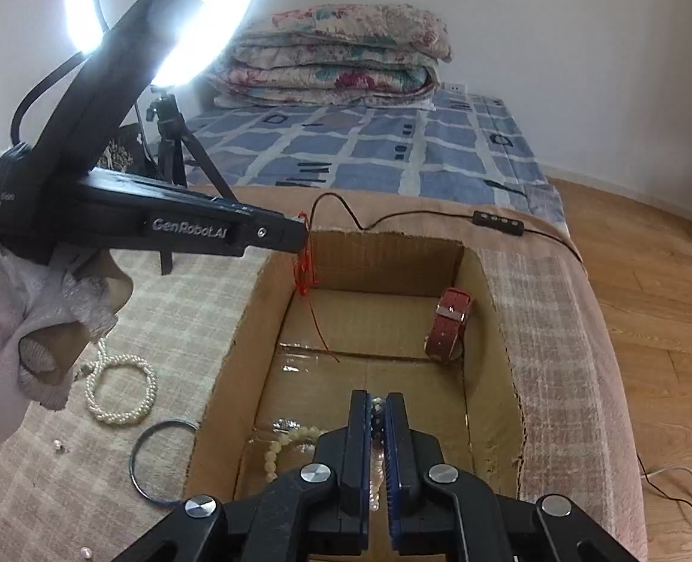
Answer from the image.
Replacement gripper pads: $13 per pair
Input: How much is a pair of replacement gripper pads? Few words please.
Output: $13 per pair
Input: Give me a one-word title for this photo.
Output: Sorting
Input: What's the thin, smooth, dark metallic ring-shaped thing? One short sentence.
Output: It looks like a bangle.
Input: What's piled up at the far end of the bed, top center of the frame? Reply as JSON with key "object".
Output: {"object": "folded floral quilts"}
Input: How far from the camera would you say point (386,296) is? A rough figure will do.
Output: About 35 cm
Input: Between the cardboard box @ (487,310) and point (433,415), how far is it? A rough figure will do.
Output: About 9 cm
